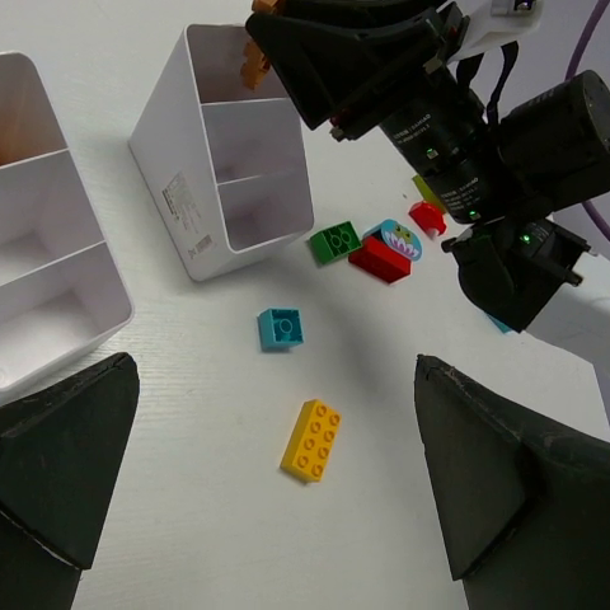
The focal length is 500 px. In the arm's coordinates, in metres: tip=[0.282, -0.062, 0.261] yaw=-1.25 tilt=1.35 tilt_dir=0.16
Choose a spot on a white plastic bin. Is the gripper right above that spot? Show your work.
White plastic bin: pixel (5, 267)
Spot straight below the gripper: (73, 455)
Offset right in the image ≈ -0.067 m
Offset up in the image ≈ 0.120 m
Image right, in the arm's axes = (cos(yaw), sin(yaw)) = (cos(-1.25), sin(-1.25)) = (0.315, -0.949)
Image up, in the arm's axes = (-sin(yaw), cos(yaw)) = (0.949, 0.315)
Move = offset right × image right + offset up × image up = -0.067 × (0.315, -0.949) + 0.120 × (0.949, 0.315) = (0.093, 0.101) m
Target = tip + move = (0.282, -0.062) + (0.093, 0.101) = (0.375, 0.039) m
Length of the move = √(0.093² + 0.101²) = 0.137 m
Lined up (within 0.02 m)? 0.137 ≥ 0.02, so no
